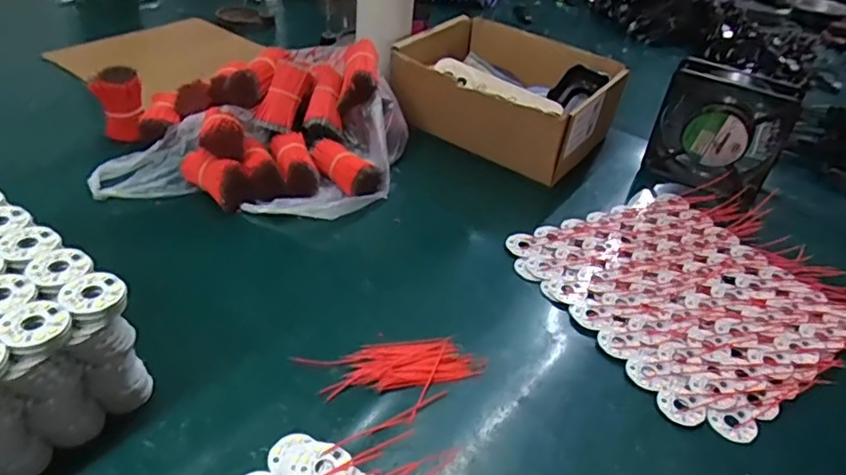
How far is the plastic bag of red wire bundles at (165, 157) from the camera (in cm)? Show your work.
Endpoints: (92, 197), (349, 46)
True size ~ 30.0 cm
Size in pixels = sqrt((349 - 92)**2 + (197 - 46)**2) = 298 px
Focal length ~ 600 px
Depth = focal length * true size / size in pixels = 600 * 30.0 / 298 = 60.4 cm
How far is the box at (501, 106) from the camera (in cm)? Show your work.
Endpoints: (390, 55), (608, 132)
True size ~ 26.5 cm
Size in pixels = sqrt((608 - 390)**2 + (132 - 55)**2) = 231 px
Depth = focal length * true size / size in pixels = 600 * 26.5 / 231 = 68.8 cm
